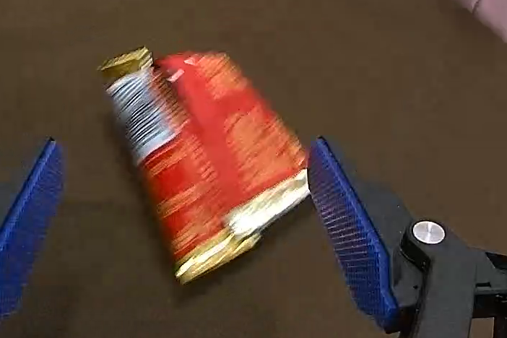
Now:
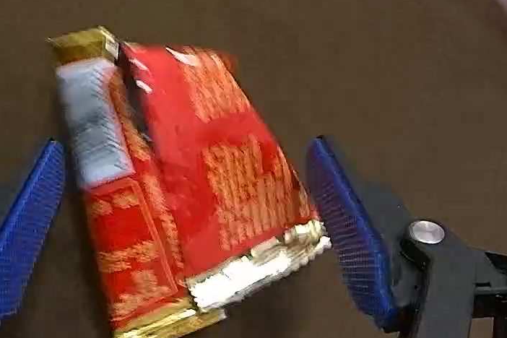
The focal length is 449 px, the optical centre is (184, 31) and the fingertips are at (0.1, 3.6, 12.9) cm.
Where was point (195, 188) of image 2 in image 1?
[220, 145]
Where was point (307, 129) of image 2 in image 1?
[307, 131]
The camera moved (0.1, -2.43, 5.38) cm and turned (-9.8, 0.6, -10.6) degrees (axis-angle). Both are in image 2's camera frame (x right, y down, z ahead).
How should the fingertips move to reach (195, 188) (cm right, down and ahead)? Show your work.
Same point in image 1: (220, 145)
Lens distortion: small
Corrected for the turn = (220, 145) rotated by (9.8, -0.6, 10.6) degrees = (200, 70)
Shift in y = 70 − 188 = -118 px
Pixels from centre = 70 − 31 = 39 px
Depth = (focal length × move down − pixels from centre × move ahead) / shift = (449 × (-2.43) − 39 × 5.38) / (-118) = (-1091.07 − 209.82) / (-118) = -1300.89 / (-118) = 11.0 cm
Right of the camera ≈ 0.3 cm
Down from the camera ≈ 4.0 cm
From the fingertips = (right, down, depth) − fingertips = (0.3, 4.0, 11.0) − (0.1, 3.6, 12.9) = (0.2, 0.4, -1.9) cm
Is that point where the fingertips would close? yes
